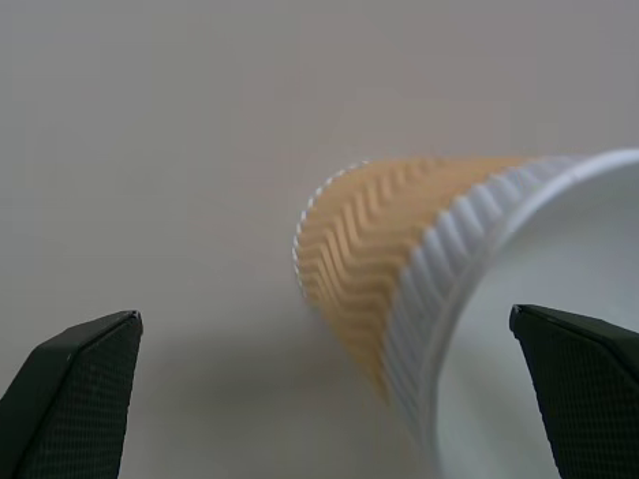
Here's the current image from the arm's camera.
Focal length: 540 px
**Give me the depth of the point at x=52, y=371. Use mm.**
67 mm.

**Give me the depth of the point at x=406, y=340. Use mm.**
103 mm.

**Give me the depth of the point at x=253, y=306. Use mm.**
168 mm.

